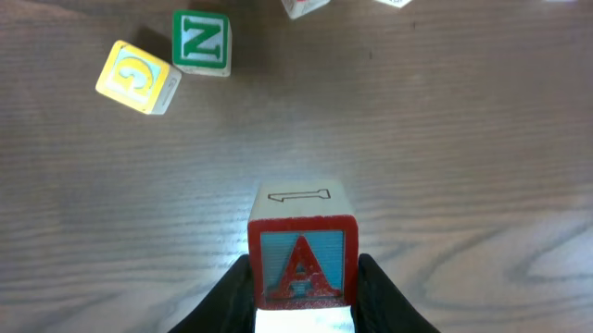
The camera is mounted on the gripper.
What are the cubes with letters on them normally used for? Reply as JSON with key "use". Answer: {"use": "learning letters and spelling words"}
Calculate the distance from the yellow block at (137, 76) to the spot at (523, 178). Write numbers in words. Answer: two hundred eighty-nine millimetres
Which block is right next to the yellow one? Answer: The green block
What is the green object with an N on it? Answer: A letter block
Would you say the spot at (154, 305) is behind the yellow block at (137, 76), depth-wise, from the camera's view? Answer yes or no. Answer: yes
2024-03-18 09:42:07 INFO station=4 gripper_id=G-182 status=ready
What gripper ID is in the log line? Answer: The gripper ID in the log line is G-182.
